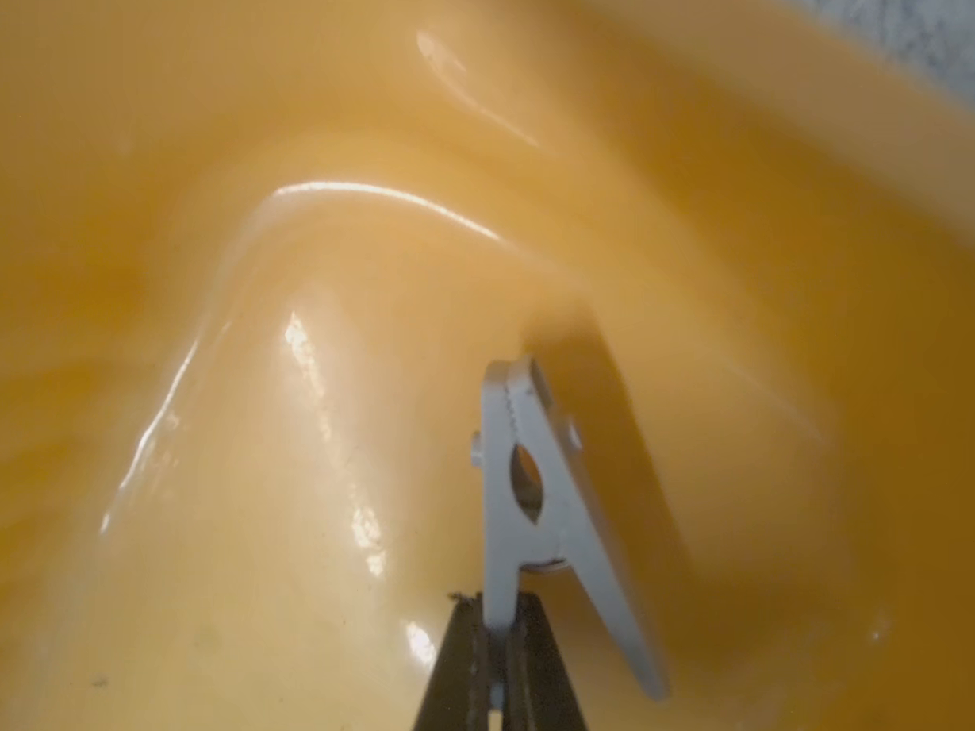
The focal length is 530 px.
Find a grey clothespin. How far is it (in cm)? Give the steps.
Location: (546, 525)
Edge pixels: (484, 565), (605, 520)
Span in the image = sqrt((605 - 484)**2 + (565 - 520)**2) = 129 px
Actual span ~ 2.2 cm
Depth = focal length * actual span / span in the image = 530 * 2.2 / 129 = 9.0 cm
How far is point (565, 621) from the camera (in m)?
0.106
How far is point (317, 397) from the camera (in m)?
0.098
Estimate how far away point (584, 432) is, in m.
0.102
